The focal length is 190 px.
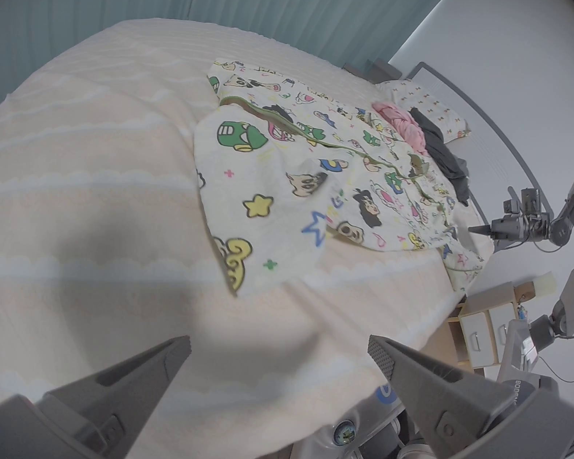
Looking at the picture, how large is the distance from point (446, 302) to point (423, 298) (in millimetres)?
90

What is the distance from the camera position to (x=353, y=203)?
216mm

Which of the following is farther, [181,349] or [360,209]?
[360,209]

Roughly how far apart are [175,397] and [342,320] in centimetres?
12.8

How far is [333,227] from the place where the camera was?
0.552 feet

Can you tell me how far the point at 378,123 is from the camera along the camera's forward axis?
1.403ft

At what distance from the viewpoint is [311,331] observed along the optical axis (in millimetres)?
123

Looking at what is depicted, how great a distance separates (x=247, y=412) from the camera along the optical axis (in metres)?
0.081

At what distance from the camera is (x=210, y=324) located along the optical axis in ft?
0.324

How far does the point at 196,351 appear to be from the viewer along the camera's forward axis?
0.287 feet

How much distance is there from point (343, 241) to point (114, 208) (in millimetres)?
195

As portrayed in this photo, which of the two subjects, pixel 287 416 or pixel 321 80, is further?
pixel 321 80

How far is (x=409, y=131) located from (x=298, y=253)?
2.360 ft

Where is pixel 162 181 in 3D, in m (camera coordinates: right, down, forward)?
(-0.098, -0.040, 0.131)

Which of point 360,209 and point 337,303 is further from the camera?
point 360,209

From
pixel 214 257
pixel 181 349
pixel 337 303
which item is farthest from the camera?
pixel 337 303

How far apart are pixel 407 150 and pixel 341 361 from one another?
0.570 m

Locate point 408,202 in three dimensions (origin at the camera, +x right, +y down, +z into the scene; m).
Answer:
(0.216, -0.050, 0.304)

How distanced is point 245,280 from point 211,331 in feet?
0.124

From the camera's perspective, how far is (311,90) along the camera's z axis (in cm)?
37.7

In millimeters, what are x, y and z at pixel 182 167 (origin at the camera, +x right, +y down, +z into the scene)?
(-88, -54, 145)

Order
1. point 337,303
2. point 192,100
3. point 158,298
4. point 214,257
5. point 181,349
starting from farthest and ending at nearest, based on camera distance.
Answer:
point 192,100 → point 337,303 → point 214,257 → point 158,298 → point 181,349

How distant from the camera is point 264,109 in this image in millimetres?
214
